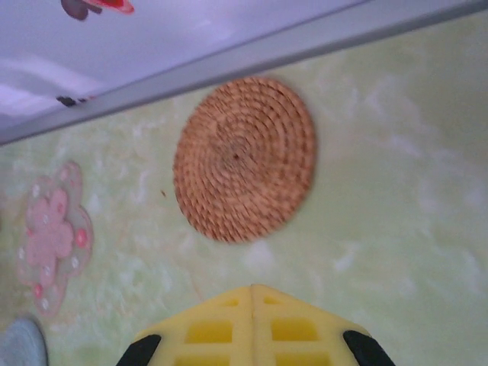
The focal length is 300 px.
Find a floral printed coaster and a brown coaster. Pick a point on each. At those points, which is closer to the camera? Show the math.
Floral printed coaster: pixel (55, 251), depth ≈ 30.5 cm
Brown coaster: pixel (245, 159), depth ≈ 18.7 cm
Depths: 18.7 < 30.5
Closer to the camera: brown coaster
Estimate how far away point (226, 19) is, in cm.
20.0
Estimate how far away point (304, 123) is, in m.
0.17
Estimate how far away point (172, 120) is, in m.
0.23
